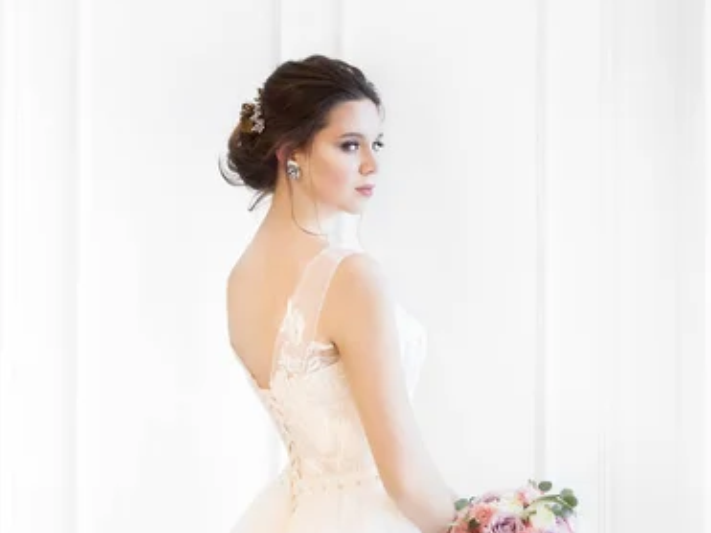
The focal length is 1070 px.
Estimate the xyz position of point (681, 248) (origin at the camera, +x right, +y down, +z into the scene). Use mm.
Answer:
(836, -47, 2710)

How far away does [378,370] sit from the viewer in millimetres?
1970

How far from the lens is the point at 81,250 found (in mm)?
2780

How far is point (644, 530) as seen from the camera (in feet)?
8.93

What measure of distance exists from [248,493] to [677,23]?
1644 millimetres

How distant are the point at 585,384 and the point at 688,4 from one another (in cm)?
99

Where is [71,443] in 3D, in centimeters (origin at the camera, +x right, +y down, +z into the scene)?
(-73, 46, 277)

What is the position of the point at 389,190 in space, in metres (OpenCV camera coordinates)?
(0.09, -0.20, 2.77)

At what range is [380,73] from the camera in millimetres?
2766

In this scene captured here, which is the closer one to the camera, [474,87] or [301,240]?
[301,240]

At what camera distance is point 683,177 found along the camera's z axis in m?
2.71

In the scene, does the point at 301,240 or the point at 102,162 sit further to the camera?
the point at 102,162

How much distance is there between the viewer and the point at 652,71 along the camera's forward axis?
274cm

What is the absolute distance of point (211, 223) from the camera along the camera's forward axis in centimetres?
279

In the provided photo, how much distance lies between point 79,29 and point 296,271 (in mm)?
1094

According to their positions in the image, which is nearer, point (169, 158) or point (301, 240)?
point (301, 240)

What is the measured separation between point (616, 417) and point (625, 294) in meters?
0.32

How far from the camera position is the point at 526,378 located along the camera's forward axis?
2764 millimetres

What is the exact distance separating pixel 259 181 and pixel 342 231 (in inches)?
17.6

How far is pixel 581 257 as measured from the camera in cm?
276

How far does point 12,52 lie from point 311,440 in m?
1.37
